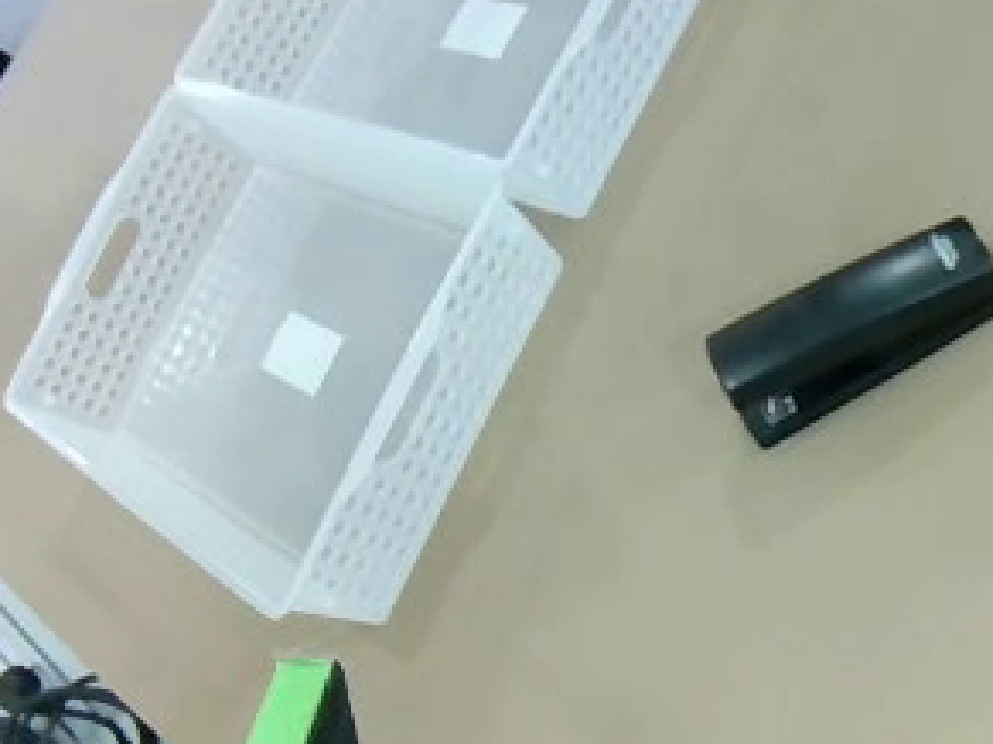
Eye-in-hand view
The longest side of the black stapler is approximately 4.4 inches.
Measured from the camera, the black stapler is 18.0 inches away.
